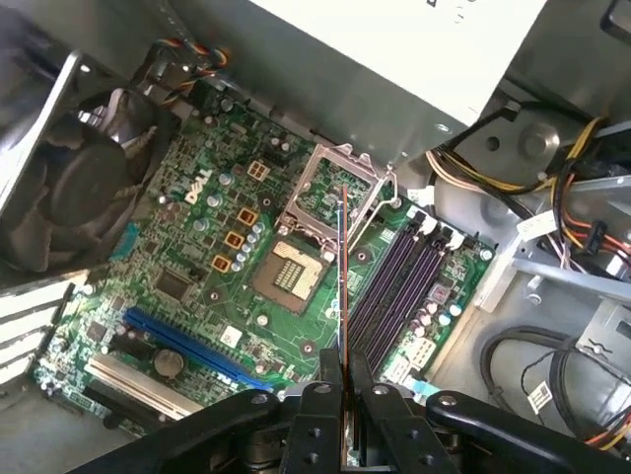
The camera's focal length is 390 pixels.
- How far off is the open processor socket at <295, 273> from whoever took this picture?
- That's 27.0 cm.
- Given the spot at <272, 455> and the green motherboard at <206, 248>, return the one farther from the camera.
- The green motherboard at <206, 248> is the more distant one.
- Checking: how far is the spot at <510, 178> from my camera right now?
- Maybe 27.6 cm.
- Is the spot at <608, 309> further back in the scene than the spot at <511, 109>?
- no
